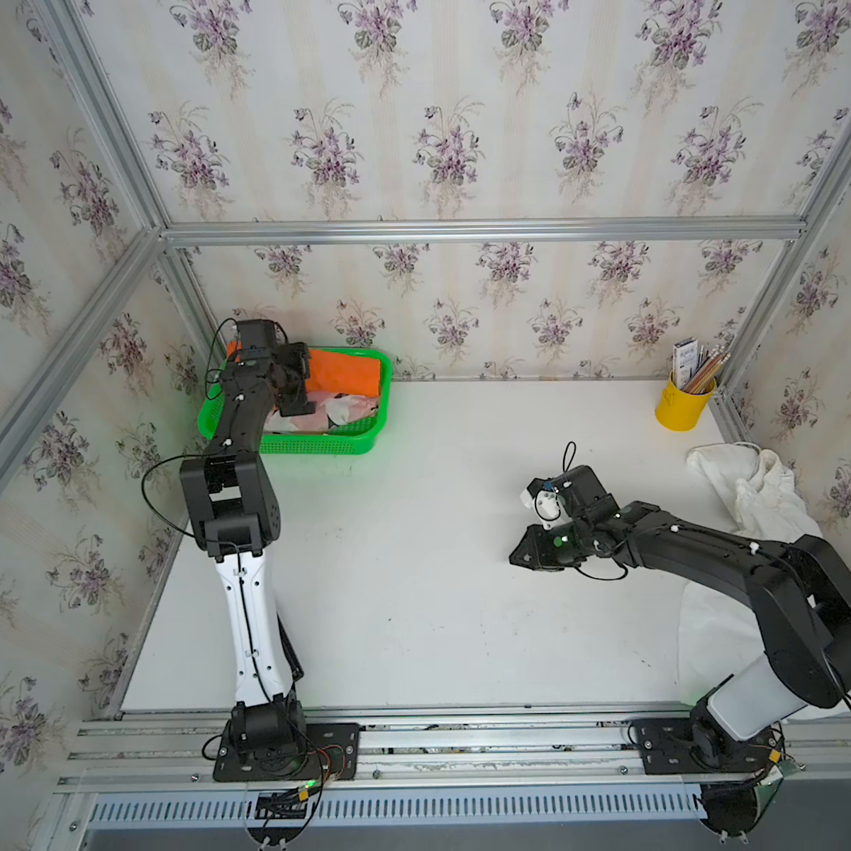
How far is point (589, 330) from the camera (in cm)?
117.7
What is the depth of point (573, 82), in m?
0.815
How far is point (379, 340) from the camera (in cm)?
118.7
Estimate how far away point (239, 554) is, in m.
0.639
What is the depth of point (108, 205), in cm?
84.1
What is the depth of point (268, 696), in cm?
64.8
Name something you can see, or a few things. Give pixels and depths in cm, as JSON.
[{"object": "pencils in cup", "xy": [696, 366], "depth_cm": 109.2}, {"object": "yellow pen cup", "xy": [678, 410], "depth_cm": 111.9}]
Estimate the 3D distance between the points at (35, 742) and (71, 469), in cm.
36.8
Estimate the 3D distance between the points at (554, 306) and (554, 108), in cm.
38.6
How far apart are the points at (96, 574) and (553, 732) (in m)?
0.746
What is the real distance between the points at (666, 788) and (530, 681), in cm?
22.7
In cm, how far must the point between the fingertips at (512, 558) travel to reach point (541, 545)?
10.6
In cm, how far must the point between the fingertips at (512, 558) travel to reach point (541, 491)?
13.4
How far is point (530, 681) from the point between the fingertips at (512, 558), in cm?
19.1
